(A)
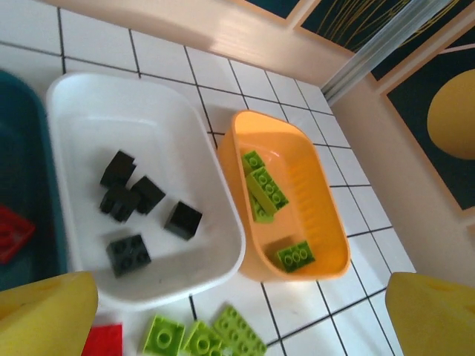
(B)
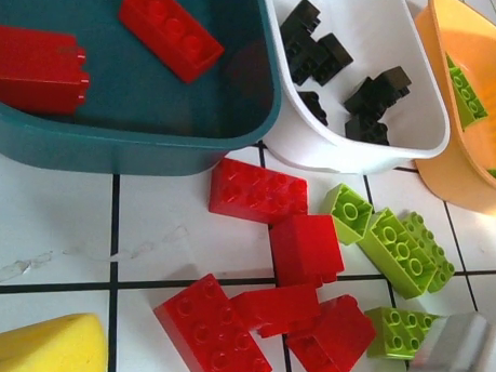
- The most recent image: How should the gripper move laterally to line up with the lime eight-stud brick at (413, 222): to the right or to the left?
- right
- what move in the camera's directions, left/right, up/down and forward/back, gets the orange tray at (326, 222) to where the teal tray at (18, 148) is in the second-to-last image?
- 14 inches left, 4 inches up and 6 inches back
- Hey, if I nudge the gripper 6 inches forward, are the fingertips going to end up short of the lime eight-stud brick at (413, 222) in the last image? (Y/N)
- Y
